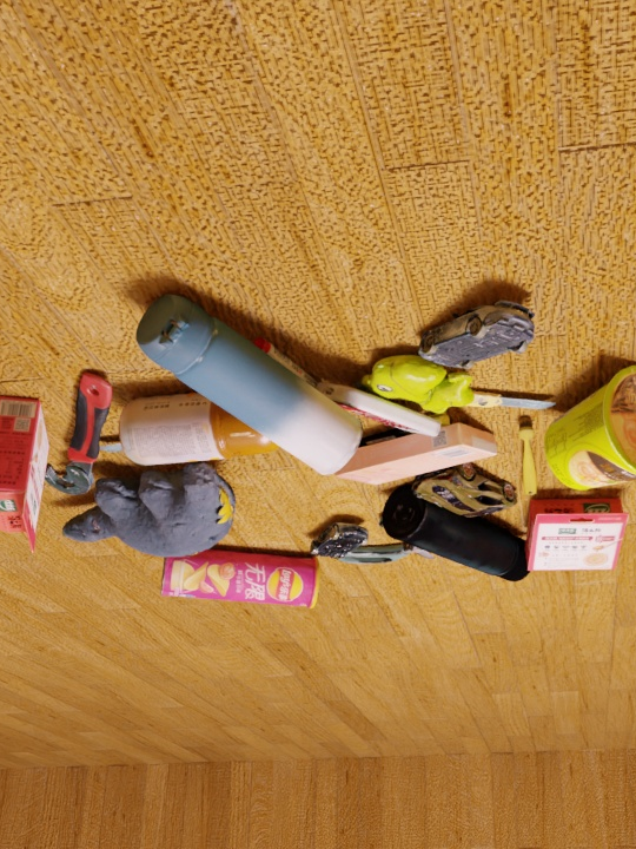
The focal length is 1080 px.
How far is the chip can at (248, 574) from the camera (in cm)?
148.4
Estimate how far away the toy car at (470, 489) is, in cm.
126.3
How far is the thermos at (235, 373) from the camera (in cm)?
95.7
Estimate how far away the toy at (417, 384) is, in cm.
102.2
